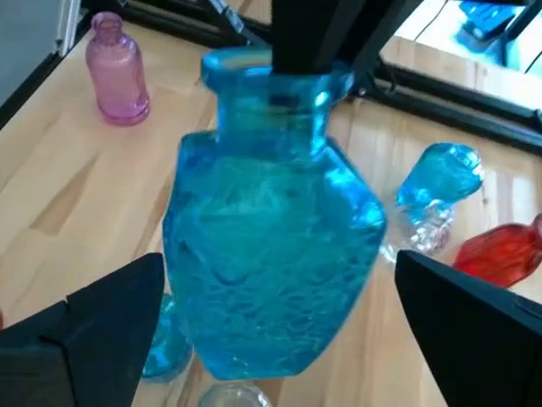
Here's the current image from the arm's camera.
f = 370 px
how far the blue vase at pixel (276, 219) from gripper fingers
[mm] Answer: 23 mm in a straight line.
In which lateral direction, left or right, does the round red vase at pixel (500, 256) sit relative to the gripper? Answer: Right.
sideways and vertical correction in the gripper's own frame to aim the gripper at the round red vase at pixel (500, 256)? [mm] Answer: It's 255 mm right and 131 mm down.
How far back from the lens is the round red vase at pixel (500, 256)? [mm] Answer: 383 mm, roughly.
